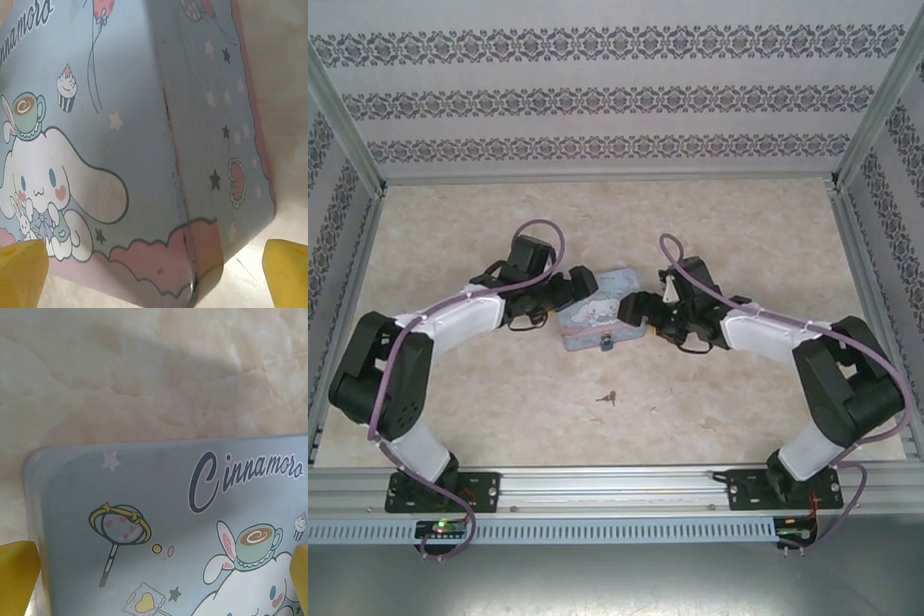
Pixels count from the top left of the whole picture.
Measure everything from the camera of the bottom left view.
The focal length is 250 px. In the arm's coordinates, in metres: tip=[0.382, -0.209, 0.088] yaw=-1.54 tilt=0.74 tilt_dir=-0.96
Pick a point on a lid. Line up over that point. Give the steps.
Lid: pixel (174, 501)
Where the gripper would land: (165, 556)
Offset right in the picture ≈ 0.001 m
Offset up in the picture ≈ 0.022 m
Picture right, in the arm's axes = (cos(yaw), sin(yaw)) = (cos(-1.54), sin(-1.54)) = (0.031, -1.000)
Picture up, in the arm's axes = (-sin(yaw), cos(yaw)) = (1.000, 0.031)
Move = offset right · picture right + offset up · picture up = 0.001 · (0.031, -1.000) + 0.022 · (1.000, 0.031) = (0.022, 0.000) m
Target = tip + move = (0.382, -0.209) + (0.022, 0.000) = (0.404, -0.209) m
Length of the move = √(0.022² + 0.000²) = 0.022 m
Lined up already (within 0.02 m)? 0.022 ≥ 0.02, so no
